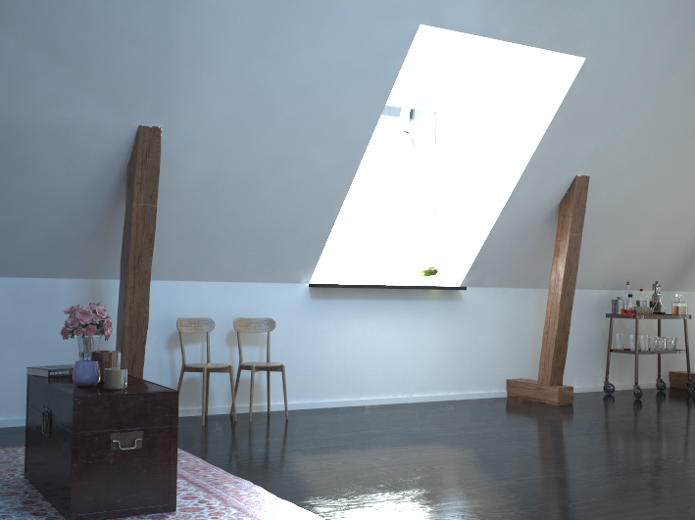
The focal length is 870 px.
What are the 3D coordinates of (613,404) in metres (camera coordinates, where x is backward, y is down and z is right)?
(-7.19, 1.19, 2.19)

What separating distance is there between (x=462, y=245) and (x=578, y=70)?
1775mm

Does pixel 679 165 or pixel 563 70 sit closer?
pixel 563 70

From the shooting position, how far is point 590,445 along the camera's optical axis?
207 inches

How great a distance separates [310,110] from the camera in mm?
5565

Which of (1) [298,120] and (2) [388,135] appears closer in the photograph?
(1) [298,120]

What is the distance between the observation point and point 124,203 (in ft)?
18.0

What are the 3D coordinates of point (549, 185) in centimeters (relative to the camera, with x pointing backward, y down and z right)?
(-695, -59, 161)

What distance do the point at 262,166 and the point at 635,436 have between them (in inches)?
118

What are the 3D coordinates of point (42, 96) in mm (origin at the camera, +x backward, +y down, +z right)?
(-4798, -908, -1691)

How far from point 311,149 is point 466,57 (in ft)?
4.51

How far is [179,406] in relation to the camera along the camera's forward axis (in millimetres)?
6068

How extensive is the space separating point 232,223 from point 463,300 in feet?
7.71

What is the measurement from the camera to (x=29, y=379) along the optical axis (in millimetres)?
4036

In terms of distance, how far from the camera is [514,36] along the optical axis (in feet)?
19.1

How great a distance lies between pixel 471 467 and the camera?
14.8 feet

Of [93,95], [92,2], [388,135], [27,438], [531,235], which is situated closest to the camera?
[27,438]

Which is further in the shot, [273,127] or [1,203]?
[273,127]

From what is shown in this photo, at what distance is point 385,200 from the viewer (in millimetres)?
23500

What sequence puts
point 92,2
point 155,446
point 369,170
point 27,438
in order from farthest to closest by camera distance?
point 369,170 → point 92,2 → point 27,438 → point 155,446

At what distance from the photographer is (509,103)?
688 centimetres

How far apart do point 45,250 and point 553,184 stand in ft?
12.8

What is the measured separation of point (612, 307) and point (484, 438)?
3023 mm
